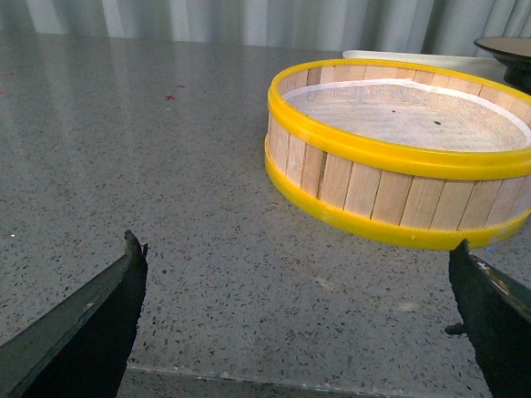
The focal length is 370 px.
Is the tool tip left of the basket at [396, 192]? Yes
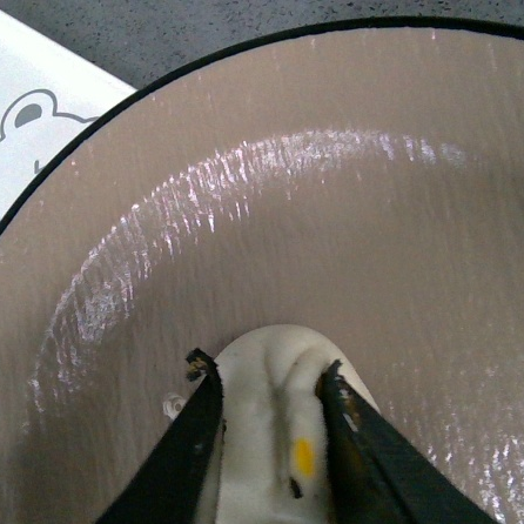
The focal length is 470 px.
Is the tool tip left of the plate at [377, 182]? Yes
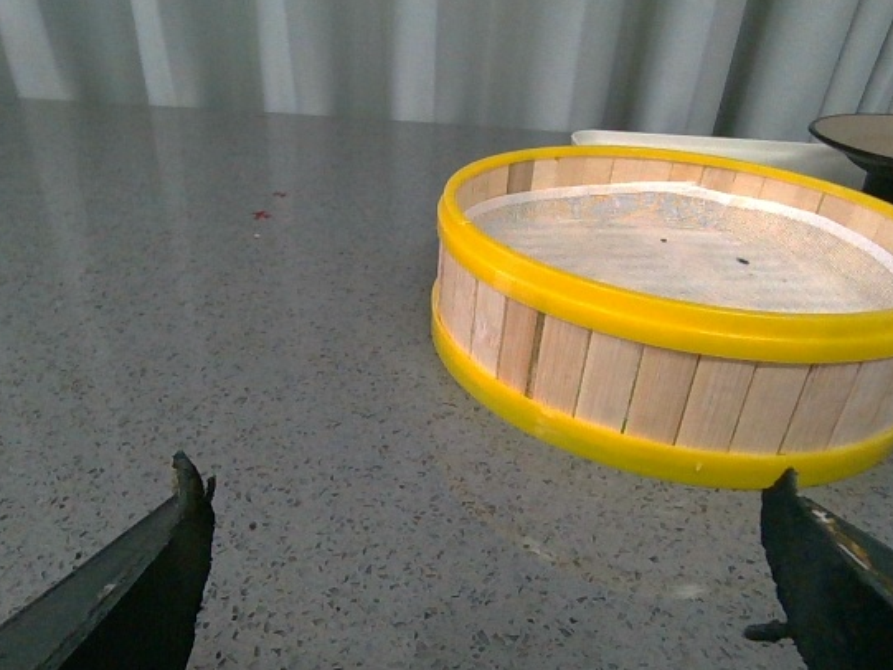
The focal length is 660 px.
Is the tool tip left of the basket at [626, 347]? Yes
